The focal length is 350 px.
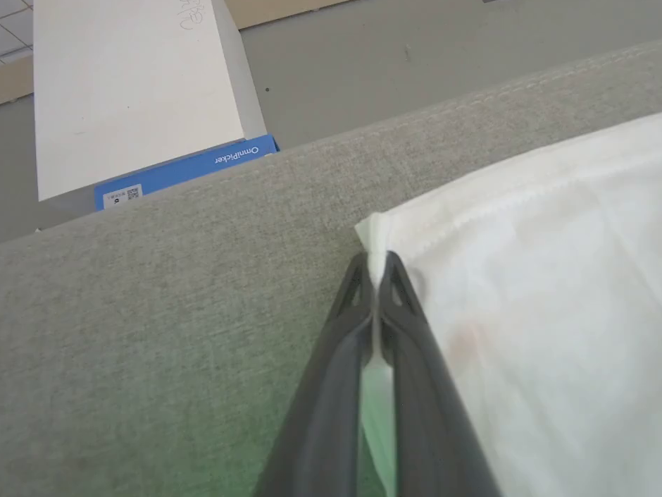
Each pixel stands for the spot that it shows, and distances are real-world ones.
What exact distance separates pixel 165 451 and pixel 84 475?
0.024 metres

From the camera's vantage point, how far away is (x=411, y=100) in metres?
0.516

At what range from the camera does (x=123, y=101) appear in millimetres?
386

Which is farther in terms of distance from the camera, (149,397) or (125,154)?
(125,154)

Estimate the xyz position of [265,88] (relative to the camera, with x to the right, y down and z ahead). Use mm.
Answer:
(-105, -257, 558)

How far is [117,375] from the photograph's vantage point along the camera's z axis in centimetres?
10.6

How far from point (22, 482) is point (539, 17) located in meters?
0.742

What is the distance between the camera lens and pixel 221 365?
0.103 meters

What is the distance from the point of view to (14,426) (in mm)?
106

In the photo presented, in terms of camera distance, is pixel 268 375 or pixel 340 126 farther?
pixel 340 126

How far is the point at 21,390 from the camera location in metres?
0.109

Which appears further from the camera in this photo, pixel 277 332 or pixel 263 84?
pixel 263 84

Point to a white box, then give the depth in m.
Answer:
[126,87], 0.390 m

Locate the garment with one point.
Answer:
(619, 279)

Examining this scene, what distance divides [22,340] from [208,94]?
1.076 ft

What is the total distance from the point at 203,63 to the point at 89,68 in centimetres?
13.4

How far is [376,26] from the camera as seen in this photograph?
1.787ft

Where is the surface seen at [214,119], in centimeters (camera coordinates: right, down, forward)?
(-12.2, -13.5, 36.9)

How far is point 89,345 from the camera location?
11.2cm
